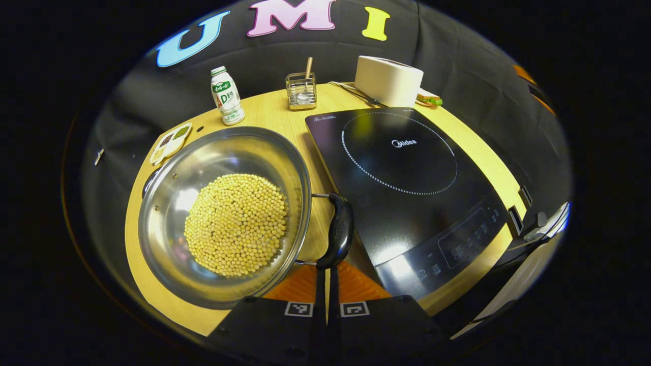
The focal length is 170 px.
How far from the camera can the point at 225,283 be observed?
0.13m

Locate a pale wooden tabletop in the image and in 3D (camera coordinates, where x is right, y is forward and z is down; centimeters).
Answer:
(274,109), at (-14.6, 40.5, -25.0)

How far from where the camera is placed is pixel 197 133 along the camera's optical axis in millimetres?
362

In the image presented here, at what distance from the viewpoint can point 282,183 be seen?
0.21 m

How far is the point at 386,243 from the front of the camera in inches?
5.82

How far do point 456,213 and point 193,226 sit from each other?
1.233ft

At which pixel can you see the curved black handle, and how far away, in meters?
(339, 231), 0.115 meters

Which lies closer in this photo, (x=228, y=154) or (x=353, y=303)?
(x=353, y=303)

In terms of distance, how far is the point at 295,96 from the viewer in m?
0.36

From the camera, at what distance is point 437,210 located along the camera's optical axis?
0.538 feet

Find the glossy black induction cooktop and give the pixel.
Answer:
(402, 178)

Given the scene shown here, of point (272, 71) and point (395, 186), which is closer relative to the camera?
point (395, 186)

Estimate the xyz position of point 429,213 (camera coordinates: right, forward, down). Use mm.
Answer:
(123, 163, 37)

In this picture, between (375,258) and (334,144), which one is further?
(334,144)

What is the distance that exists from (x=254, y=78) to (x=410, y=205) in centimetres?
71.2

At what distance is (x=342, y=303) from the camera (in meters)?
0.07

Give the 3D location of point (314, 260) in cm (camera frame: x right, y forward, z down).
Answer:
(-1.4, 18.2, 10.4)

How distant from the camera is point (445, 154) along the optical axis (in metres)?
0.22

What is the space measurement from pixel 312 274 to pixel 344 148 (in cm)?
18.1

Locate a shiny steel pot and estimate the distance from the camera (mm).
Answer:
(224, 216), 197 mm

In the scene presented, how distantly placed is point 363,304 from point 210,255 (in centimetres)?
20.2
